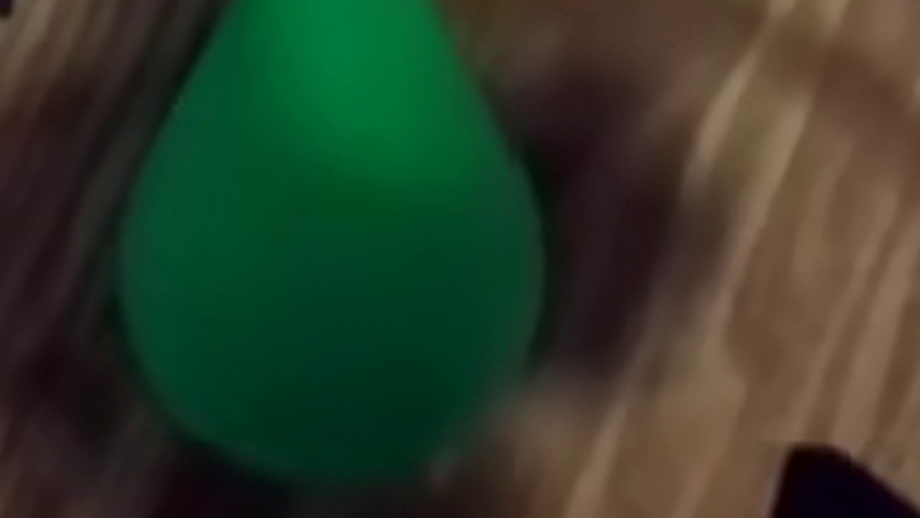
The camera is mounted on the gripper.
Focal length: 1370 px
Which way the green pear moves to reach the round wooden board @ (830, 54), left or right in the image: right.
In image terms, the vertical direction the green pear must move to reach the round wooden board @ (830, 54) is up.
